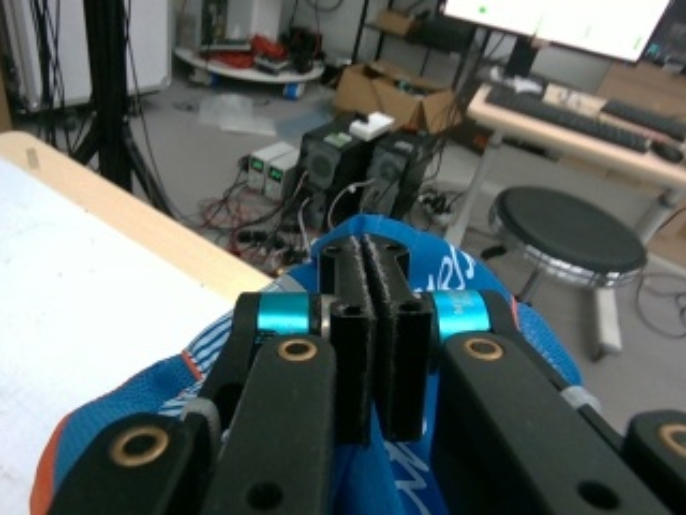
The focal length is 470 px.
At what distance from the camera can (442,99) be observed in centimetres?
262.3

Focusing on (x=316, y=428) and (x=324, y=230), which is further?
(x=324, y=230)

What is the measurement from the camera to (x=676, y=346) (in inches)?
69.04

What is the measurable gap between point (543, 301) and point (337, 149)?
954 mm

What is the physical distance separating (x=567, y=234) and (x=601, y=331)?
0.802m

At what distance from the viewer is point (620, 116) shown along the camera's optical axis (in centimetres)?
150.6

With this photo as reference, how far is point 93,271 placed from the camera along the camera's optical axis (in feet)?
1.615

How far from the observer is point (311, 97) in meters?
3.066

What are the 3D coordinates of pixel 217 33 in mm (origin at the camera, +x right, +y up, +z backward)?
(-790, 1410, -2869)

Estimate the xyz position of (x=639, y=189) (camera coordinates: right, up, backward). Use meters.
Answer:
(1.028, 0.235, -1.684)

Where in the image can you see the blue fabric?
[429,282]

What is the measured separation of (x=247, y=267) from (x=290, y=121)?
2245mm

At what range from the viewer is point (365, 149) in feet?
5.675

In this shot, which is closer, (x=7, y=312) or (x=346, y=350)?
(x=346, y=350)

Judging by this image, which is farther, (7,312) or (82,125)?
(82,125)

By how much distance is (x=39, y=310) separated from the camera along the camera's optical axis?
1.431ft

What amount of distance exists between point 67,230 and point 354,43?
114.94 inches

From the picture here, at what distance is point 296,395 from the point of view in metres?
0.060
